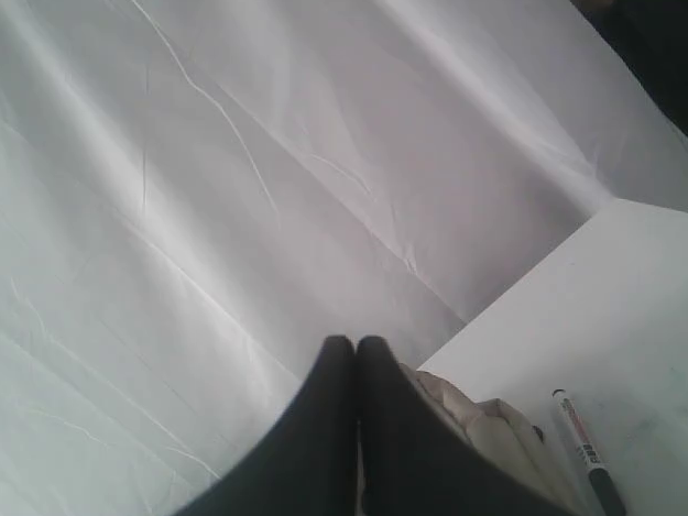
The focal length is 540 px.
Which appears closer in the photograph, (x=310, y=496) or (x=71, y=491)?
(x=310, y=496)

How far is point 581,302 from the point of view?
1.950ft

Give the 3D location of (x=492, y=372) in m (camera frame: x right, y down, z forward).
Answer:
(0.165, 0.127, 0.613)

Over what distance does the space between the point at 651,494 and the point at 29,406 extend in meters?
0.80

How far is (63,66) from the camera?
0.72 m

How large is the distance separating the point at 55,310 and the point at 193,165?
28.7cm

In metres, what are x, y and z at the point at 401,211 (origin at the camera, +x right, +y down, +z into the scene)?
(0.085, -0.068, 0.799)

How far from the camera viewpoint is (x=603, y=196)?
0.81 m

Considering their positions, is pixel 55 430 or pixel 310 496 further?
pixel 55 430

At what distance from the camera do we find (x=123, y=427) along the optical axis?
0.82m

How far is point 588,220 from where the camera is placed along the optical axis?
2.474 feet

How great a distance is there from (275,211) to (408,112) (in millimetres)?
240

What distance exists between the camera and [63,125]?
2.409 feet

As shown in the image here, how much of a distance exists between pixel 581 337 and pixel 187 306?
1.726 ft

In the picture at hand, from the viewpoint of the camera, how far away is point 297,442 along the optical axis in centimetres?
7.8

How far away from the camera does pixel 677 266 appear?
0.52 m

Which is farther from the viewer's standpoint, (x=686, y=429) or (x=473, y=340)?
(x=473, y=340)
